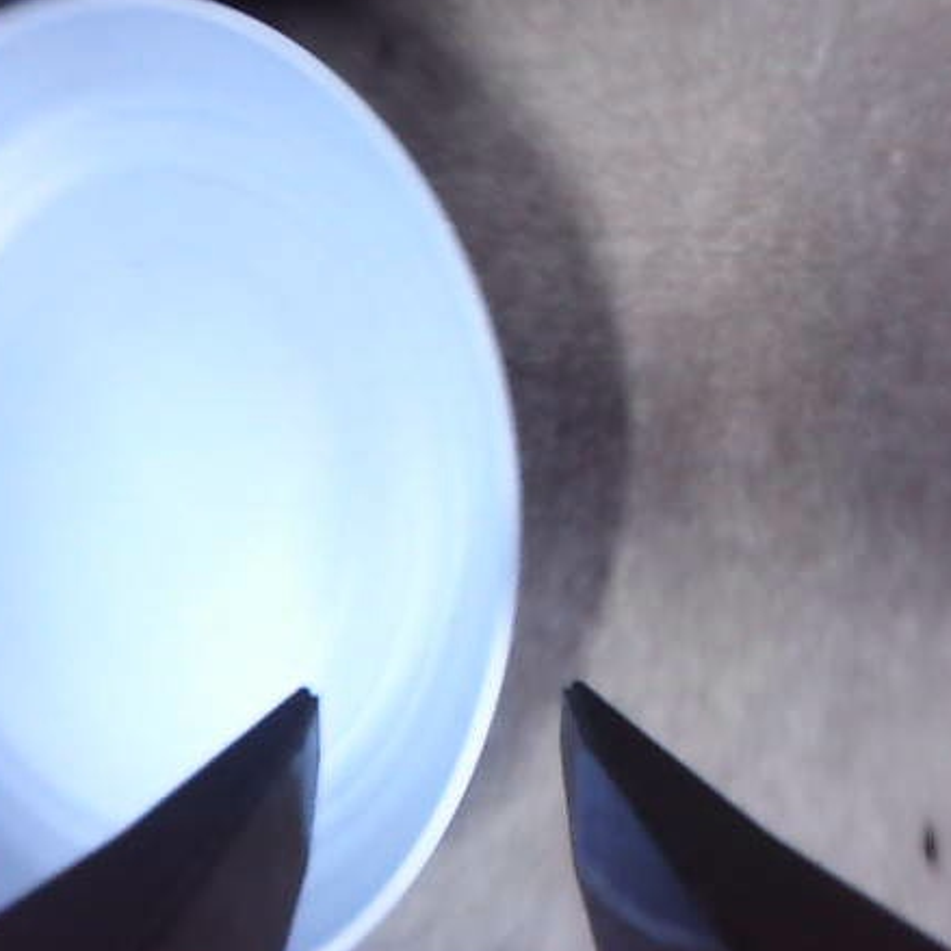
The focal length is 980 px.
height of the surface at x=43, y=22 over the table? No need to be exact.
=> Approximately 0.02 meters.
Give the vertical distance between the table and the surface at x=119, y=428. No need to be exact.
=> Approximately 0.00 meters.
